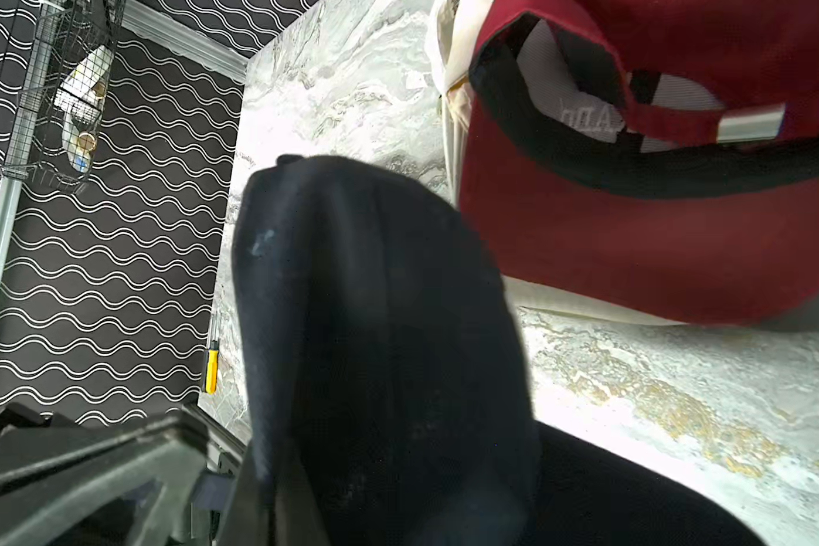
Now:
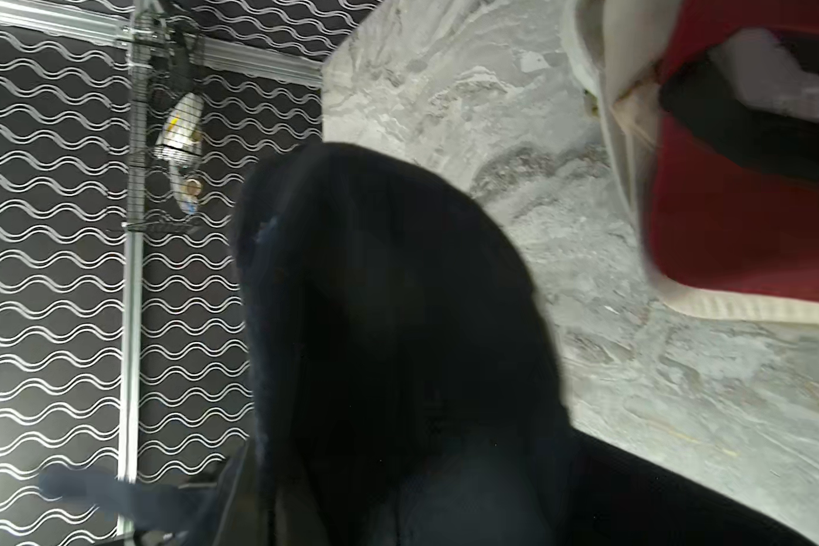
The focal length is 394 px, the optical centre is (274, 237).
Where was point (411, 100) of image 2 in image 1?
[317, 103]
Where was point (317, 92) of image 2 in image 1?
[240, 87]
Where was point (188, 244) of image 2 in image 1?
[76, 206]
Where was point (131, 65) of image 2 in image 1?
[41, 3]
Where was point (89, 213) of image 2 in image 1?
out of view
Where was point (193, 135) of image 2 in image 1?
[97, 89]
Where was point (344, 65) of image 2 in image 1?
[267, 63]
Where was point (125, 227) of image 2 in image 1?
[2, 172]
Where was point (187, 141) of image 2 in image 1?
[89, 93]
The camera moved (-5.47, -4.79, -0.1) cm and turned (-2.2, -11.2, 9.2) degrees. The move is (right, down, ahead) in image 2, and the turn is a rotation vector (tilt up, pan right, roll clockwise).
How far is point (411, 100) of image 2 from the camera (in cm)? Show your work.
Match in image 1: (317, 103)
Lens distortion: small, but non-square pixels can throw off triangulation
Depth by eye ≈ 60.1 cm
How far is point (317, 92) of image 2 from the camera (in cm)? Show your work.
Match in image 1: (240, 87)
Lens distortion: small, but non-square pixels can throw off triangulation
Depth by eye ≈ 95.9 cm
